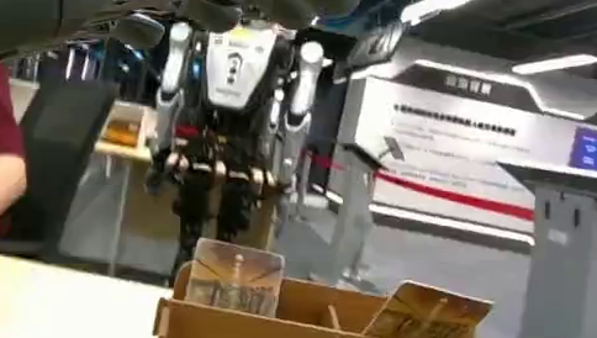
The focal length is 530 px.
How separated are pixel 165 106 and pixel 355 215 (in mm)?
1950

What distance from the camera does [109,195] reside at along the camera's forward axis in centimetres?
317.8

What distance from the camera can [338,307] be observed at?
0.34 metres

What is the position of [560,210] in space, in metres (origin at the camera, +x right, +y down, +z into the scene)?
(0.719, 0.112, 1.579)

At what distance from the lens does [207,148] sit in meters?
2.37

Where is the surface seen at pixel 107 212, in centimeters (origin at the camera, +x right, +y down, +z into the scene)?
(-118.9, 27.5, 318.5)

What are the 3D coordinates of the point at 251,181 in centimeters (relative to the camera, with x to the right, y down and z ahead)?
(-22.2, 5.7, 240.1)

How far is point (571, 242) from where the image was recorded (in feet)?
5.06

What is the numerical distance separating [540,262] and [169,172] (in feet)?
5.07

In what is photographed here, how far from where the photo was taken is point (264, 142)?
2.37m

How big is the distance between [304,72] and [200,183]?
0.70 m

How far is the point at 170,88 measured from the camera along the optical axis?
91.58 inches

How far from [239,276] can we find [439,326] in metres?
0.12

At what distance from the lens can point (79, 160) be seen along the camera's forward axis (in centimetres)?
98.0

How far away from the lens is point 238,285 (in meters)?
0.32

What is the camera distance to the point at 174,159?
244.0 cm
